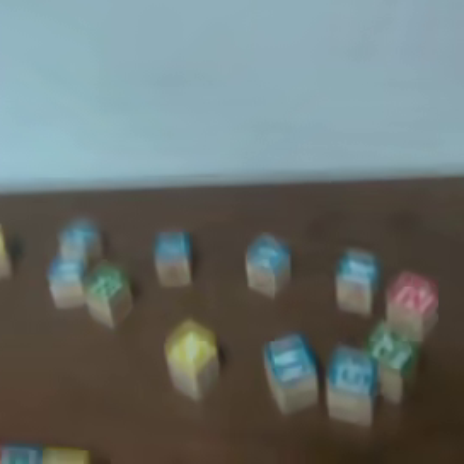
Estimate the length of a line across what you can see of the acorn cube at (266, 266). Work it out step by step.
Real size ≈ 3.8 cm
Endpoints: (246, 266), (289, 266)
Size in pixels = 289 - 246 = 43 px
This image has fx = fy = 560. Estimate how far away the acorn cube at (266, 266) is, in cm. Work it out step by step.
Distance = focal length · real size / size in pixels = 560 · 3.8 / 43 = 49.5 cm
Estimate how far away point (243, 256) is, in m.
0.553
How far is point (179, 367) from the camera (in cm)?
41.7
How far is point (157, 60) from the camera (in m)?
0.608
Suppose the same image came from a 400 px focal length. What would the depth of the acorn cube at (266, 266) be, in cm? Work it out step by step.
Distance = focal length · real size / size in pixels = 400 · 3.8 / 43 = 35.3 cm
